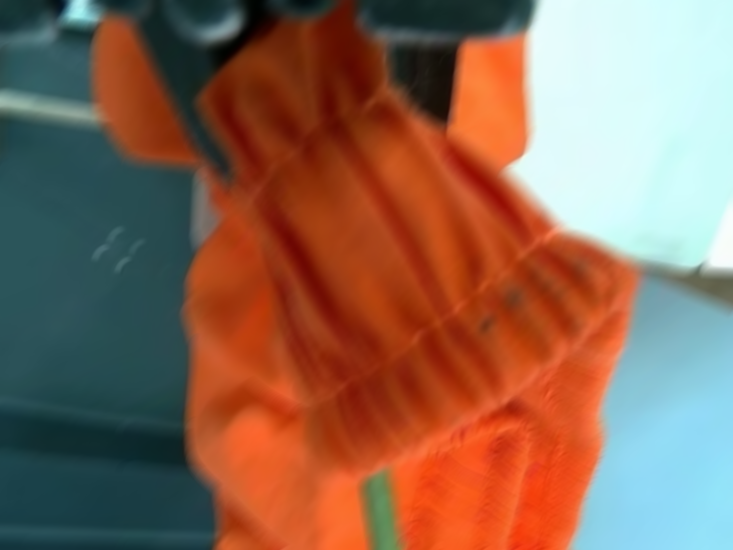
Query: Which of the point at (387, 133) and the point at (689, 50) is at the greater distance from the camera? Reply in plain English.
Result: Probably the point at (689, 50).
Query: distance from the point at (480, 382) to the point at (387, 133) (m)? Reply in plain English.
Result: I'd say 0.034 m.
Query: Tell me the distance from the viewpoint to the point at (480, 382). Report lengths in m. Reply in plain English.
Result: Close to 0.067 m.
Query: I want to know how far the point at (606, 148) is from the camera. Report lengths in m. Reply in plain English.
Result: Approximately 0.368 m.
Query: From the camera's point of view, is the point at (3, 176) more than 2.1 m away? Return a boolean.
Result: False
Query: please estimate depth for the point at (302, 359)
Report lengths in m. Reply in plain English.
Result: Estimated at 0.068 m.
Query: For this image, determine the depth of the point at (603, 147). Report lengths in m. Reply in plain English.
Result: 0.367 m from the camera.
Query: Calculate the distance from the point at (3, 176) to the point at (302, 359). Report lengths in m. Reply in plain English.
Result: Straight line: 0.997 m.
